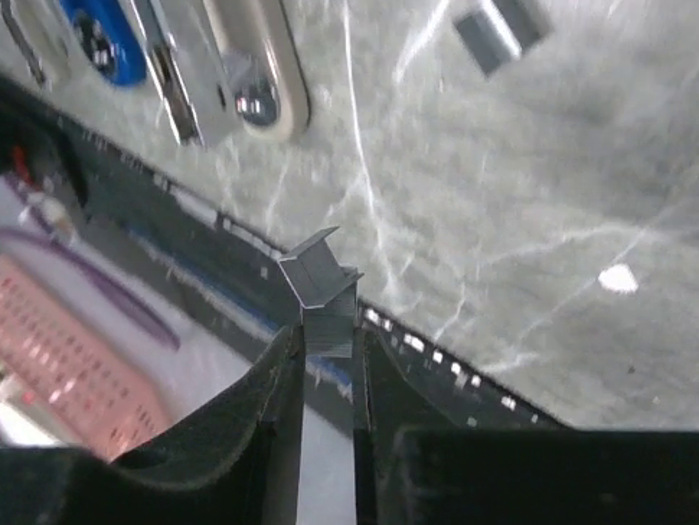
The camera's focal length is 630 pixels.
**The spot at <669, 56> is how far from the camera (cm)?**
It's 12.3 cm away.

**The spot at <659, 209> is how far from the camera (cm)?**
It's 14.4 cm away.

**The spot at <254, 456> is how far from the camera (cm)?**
It's 7.3 cm away.

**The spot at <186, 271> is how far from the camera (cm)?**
It's 35.9 cm away.

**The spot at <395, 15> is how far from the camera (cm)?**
It's 16.2 cm away.

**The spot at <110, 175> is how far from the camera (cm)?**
It's 36.4 cm away.

